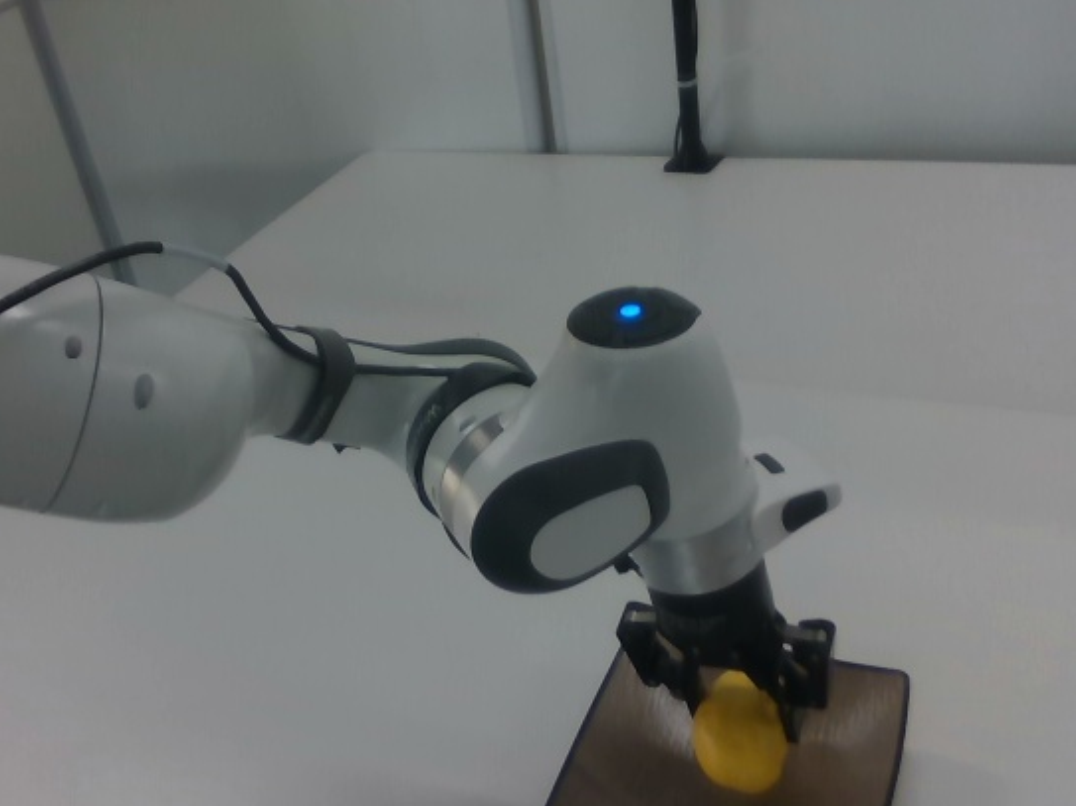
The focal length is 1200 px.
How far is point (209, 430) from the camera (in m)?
0.526
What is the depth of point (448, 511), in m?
0.652
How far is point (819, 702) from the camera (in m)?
0.772
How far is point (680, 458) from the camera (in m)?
0.643
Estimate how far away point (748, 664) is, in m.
0.765
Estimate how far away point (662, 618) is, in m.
0.750
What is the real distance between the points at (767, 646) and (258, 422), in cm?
35.3
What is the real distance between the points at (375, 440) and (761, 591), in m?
0.253
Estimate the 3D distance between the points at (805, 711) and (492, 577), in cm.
29.2
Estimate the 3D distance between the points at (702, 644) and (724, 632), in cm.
1.7
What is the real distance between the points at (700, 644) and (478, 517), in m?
0.203
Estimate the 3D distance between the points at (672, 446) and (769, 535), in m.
0.108
